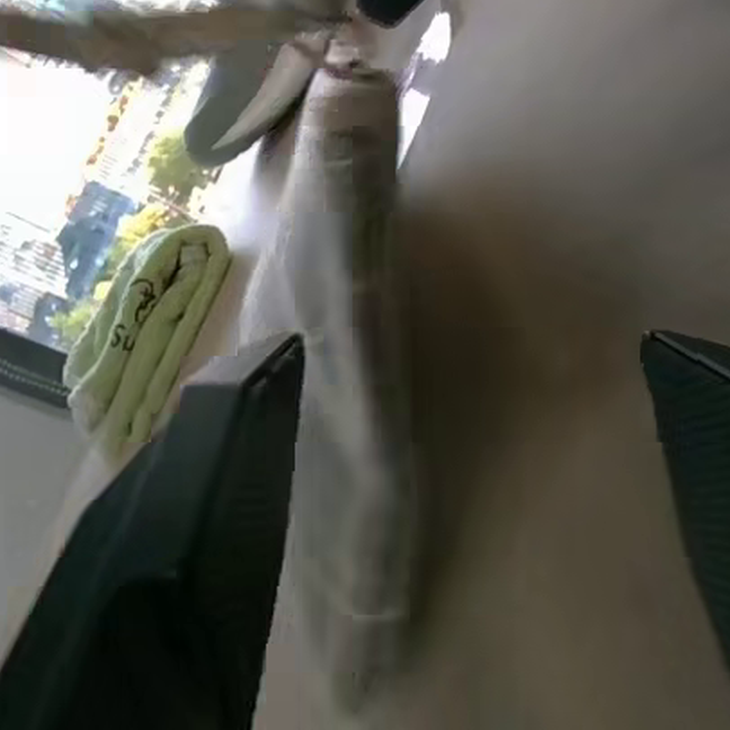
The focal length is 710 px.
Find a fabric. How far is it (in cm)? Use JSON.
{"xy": [124, 362], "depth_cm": 40.0}
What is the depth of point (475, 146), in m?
0.209
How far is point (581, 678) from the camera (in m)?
0.096
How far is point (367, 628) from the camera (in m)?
0.134
